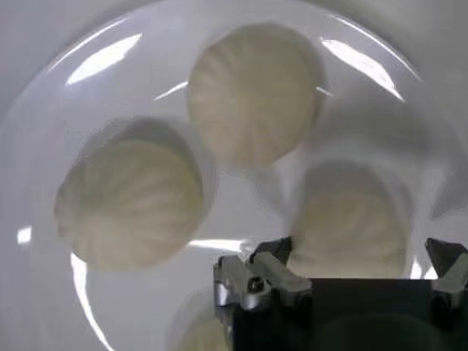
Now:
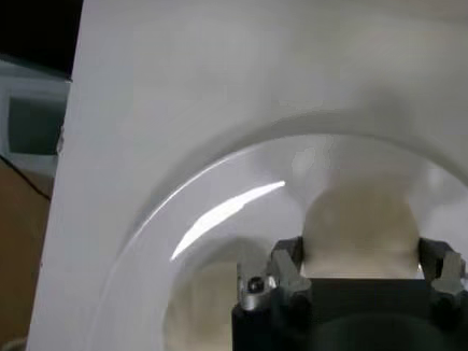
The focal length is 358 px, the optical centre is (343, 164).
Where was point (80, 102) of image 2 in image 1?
out of view
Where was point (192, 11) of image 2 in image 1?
out of view
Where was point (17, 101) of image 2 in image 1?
out of view
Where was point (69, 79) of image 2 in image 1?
out of view
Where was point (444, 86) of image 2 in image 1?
out of view
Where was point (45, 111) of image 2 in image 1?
out of view
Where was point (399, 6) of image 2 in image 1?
out of view
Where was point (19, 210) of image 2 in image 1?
out of view
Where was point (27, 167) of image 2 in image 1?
out of view
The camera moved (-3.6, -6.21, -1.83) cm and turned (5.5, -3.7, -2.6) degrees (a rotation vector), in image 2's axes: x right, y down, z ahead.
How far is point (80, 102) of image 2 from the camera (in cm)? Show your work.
Same point in image 1: out of view, so can't triangulate
Estimated depth ≈ 27.9 cm
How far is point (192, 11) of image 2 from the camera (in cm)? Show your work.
Same point in image 1: out of view, so can't triangulate
Estimated depth ≈ 28.6 cm
